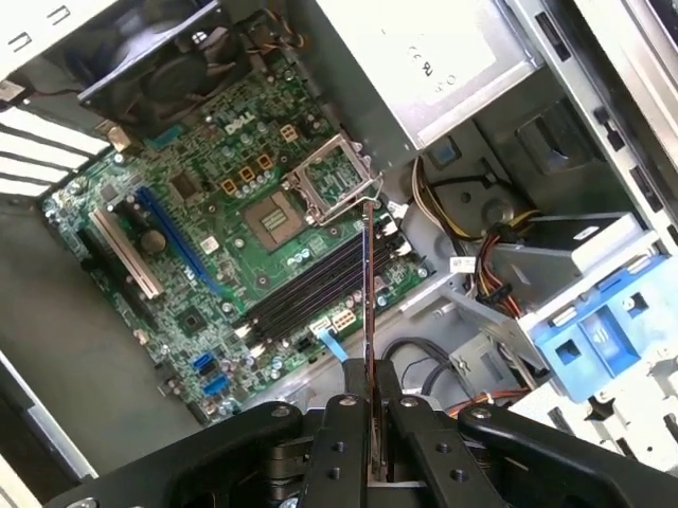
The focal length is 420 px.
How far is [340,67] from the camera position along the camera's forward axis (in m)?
0.253

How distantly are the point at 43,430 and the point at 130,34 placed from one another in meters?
0.209

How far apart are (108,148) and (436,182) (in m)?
0.283

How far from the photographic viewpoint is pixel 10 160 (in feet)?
0.925

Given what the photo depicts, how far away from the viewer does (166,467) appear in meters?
0.086

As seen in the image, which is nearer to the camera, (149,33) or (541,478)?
(541,478)

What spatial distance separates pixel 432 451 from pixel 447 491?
0.015 m

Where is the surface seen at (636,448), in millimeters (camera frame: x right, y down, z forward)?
(167, 107, 233)

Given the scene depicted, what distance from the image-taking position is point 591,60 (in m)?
0.208

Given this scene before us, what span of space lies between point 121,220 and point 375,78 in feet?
0.839

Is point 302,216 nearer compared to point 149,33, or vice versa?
point 149,33

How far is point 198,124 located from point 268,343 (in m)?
0.197

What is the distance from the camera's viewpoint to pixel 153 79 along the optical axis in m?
0.240

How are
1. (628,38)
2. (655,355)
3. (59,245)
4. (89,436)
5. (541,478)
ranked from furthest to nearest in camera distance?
1. (59,245)
2. (89,436)
3. (655,355)
4. (628,38)
5. (541,478)

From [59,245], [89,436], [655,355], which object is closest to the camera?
[655,355]

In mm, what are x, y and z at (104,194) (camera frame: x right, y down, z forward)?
(-201, -55, 354)

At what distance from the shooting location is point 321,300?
0.362 meters

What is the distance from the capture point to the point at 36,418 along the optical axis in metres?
0.212

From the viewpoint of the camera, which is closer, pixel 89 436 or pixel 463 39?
pixel 463 39

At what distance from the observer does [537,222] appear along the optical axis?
12.37 inches

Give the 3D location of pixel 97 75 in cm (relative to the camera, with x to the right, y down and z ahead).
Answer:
(-12.6, -9.6, 21.6)

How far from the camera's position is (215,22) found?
224 millimetres

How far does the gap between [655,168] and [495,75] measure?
0.311 ft
